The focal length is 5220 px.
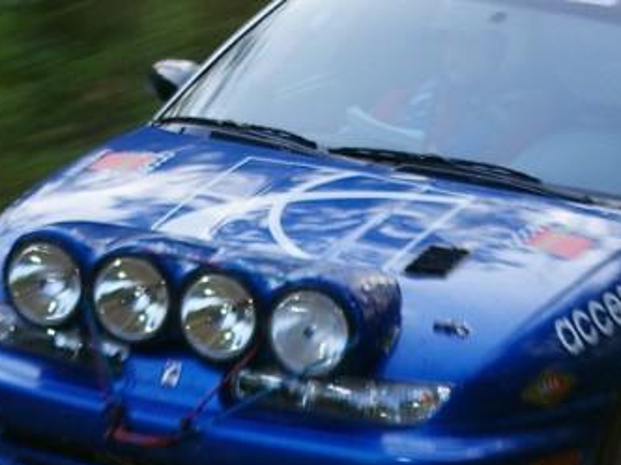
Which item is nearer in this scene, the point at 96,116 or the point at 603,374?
the point at 603,374

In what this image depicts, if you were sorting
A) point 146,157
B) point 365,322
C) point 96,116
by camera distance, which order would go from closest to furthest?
point 365,322 < point 146,157 < point 96,116

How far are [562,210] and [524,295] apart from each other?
1052 millimetres

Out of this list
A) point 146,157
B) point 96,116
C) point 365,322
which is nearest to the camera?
point 365,322

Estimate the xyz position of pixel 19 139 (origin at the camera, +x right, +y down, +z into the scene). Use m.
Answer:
(-1.23, -0.39, 22.06)

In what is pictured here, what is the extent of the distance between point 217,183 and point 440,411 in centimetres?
176

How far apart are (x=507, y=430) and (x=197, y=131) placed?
2.84 m

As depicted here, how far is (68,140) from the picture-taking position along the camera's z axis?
22162 mm

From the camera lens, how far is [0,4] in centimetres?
2309

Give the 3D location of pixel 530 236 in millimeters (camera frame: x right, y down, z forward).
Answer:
(577, 10, 13698)

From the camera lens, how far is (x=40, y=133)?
22259 mm

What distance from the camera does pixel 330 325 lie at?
12663 mm

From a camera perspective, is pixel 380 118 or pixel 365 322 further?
pixel 380 118

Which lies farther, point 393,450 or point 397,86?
point 397,86

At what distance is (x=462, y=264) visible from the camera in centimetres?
1333

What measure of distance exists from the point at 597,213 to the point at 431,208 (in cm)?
50

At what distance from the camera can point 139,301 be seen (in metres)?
13.1

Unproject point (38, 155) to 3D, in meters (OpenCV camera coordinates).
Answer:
(-1.13, -0.32, 21.79)

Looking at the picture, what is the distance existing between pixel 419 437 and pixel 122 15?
11.7 meters

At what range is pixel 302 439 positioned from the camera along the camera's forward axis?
12729 millimetres

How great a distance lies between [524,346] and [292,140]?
7.54 feet

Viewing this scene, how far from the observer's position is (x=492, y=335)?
1283cm

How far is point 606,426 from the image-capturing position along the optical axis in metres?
13.3
